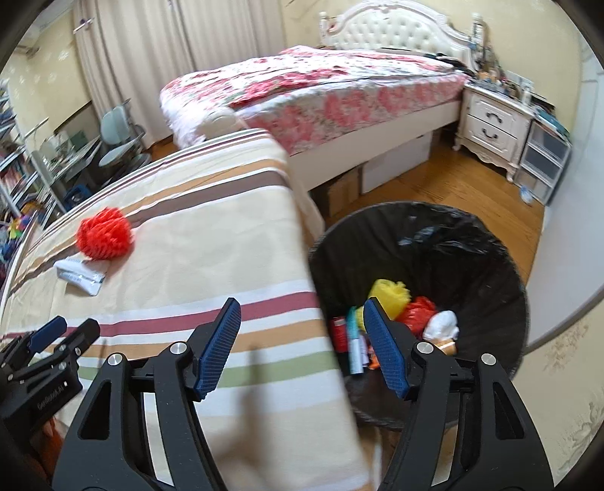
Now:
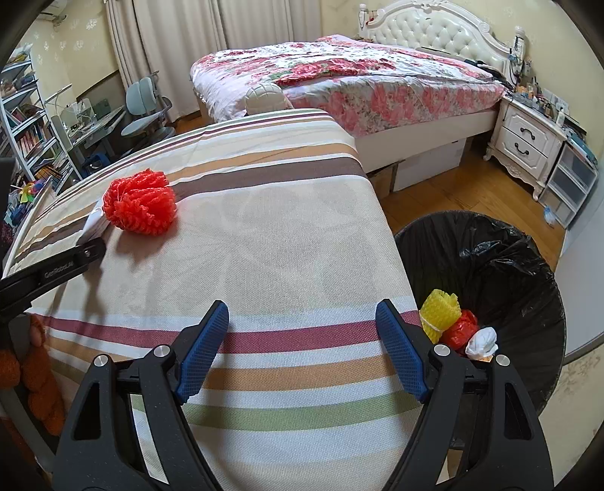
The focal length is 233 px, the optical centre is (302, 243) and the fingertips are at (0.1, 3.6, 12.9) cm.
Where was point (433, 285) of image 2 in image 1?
[377, 275]
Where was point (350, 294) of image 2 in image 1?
[249, 281]
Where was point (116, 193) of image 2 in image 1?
[85, 229]
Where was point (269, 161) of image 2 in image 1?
[208, 183]
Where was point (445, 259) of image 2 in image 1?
[385, 249]
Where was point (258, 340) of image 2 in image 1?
[187, 320]
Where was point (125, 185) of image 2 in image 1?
[91, 221]
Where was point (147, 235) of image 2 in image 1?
[113, 255]
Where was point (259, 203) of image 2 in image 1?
[195, 219]
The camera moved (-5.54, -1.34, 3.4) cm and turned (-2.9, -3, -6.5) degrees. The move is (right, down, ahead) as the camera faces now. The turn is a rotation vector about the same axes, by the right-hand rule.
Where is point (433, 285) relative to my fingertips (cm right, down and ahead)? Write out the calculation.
Same point in image 1: (377, 275)
Lens distortion: too large to triangulate
Depth by eye ~ 25.7 cm
Right of the camera ~ 16.4 cm
Down from the camera ~ 5.2 cm
From the fingertips = (right, down, depth) - fingertips = (16.4, 5.2, 25.7) - (0.1, 3.6, 12.9) = (16.3, 1.6, 12.8) cm
Between the fingers? no
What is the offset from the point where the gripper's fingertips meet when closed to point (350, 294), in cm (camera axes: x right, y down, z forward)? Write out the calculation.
Same point in image 1: (249, 281)
Lens distortion: small
Without the rotation = (249, 281) rotated by (2.9, 3, 6.5) degrees = (259, 263)
Shift in x = 259 - 350 = -91 px
Pixels from centre = 259 - 302 = -43 px
Depth = (focal length * move right - pixels from centre * move ahead) / shift = (233 * (-5.54) - (-43) * 3.4) / (-91) = (-1290.82 - (-146.2)) / (-91) = -1144.62 / (-91) = 12.6 cm
Right of the camera = (x - centre x) * depth / focal length = (350 - 302) * 12.6 / 233 = 2.6 cm
Down from the camera = (y - centre y) * depth / focal length = (294 - 243) * 12.6 / 233 = 2.8 cm
From the fingertips = (right, down, depth) - fingertips = (2.6, 2.8, 12.6) - (0.1, 3.6, 12.9) = (2.5, -0.8, -0.3) cm
Between the fingers? maybe
